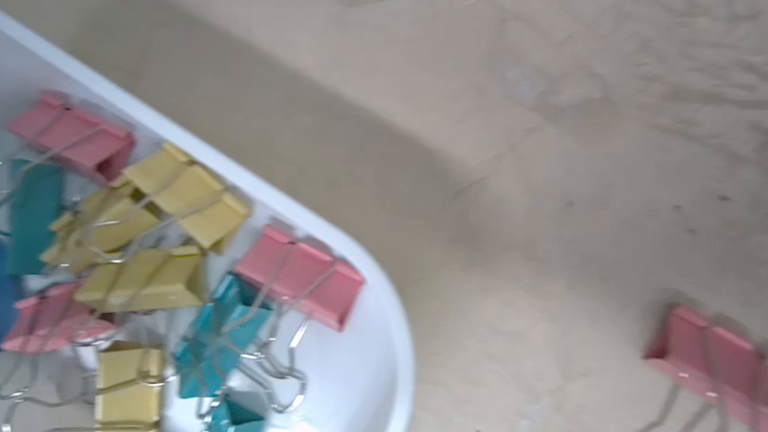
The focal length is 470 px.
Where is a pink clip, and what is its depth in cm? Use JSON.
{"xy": [90, 147], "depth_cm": 22.3}
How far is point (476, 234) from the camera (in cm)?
20.8
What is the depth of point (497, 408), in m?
0.208
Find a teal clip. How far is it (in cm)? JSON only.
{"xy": [39, 182], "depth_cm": 22.7}
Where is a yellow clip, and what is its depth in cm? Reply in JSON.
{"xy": [160, 278], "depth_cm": 21.5}
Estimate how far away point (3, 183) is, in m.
0.247
